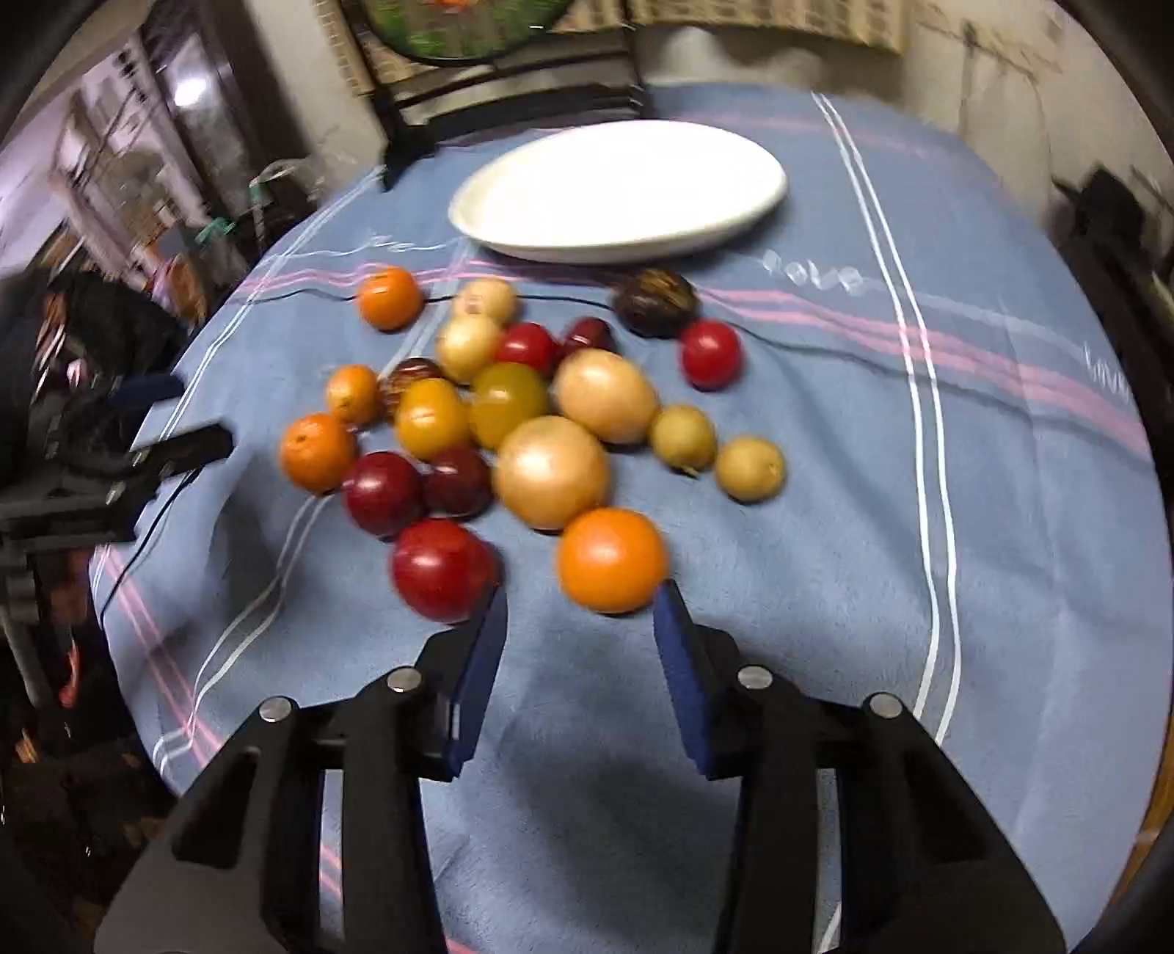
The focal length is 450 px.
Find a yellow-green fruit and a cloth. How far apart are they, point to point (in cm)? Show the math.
Yellow-green fruit: at (752, 468), depth ≈ 16.3 cm
Cloth: at (963, 548), depth ≈ 13.9 cm
Difference in the image plane ≈ 10.4 cm
Depth difference = 16.3 - 13.9 = 2.4 cm
Distance = sqrt(difference in the image plane^2 + depth difference^2) = sqrt(10.4^2 + 2.4^2) = 10.7 cm
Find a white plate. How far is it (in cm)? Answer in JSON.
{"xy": [605, 194], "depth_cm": 31.4}
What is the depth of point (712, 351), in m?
0.192
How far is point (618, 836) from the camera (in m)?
0.120
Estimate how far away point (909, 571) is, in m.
0.142
